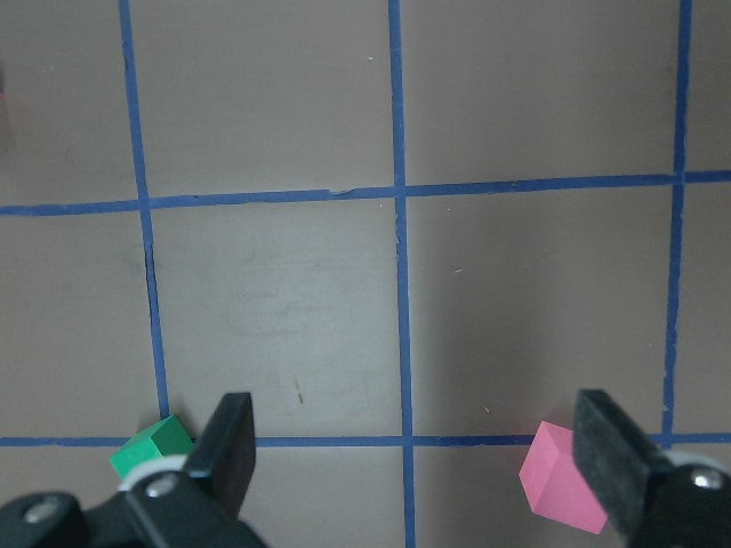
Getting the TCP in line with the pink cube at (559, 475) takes fourteen centimetres right and nineteen centimetres down.
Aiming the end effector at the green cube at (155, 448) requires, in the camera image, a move down.
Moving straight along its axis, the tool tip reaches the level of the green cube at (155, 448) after twenty-nine centimetres.
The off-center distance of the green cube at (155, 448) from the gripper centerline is twenty-two centimetres left.
